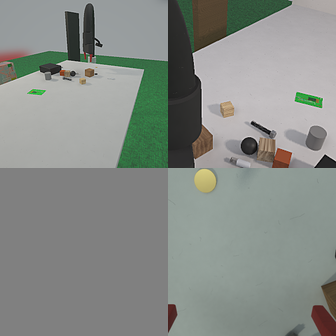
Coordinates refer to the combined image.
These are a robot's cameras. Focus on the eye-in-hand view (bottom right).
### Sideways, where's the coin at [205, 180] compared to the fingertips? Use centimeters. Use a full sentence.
Measured left/right from the fingertips, the coin at [205, 180] sits 3.8 centimeters to the left.

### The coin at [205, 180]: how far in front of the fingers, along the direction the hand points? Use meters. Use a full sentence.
The remaining forward travel before the fingers are even with the coin at [205, 180] is 0.075 meters.

